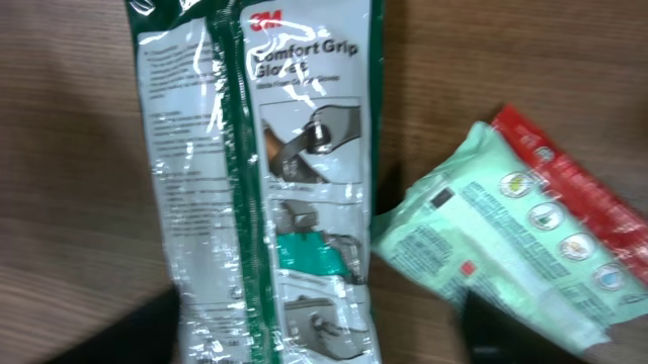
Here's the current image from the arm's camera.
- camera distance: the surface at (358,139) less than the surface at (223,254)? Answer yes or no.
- yes
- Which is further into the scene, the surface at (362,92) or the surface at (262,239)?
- the surface at (262,239)
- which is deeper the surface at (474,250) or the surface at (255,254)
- the surface at (255,254)
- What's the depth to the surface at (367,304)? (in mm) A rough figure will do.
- 162 mm
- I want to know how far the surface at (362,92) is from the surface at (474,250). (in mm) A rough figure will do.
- 89 mm
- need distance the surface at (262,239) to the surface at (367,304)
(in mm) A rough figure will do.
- 63 mm
